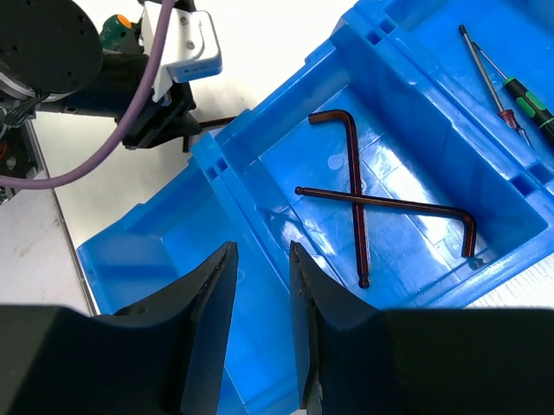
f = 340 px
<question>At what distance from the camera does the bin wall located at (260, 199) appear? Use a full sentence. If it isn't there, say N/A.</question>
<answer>Judging by eye, the bin wall located at (260, 199) is 26.4 cm from the camera.</answer>
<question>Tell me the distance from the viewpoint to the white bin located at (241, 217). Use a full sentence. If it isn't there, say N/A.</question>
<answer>N/A</answer>
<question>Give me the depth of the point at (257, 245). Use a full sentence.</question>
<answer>The distance from the camera to the point at (257, 245) is 23.9 cm.</answer>
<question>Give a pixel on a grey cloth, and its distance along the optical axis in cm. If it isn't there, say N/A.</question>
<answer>N/A</answer>
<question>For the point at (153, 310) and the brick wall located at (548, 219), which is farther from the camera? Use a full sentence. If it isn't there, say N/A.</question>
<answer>N/A</answer>
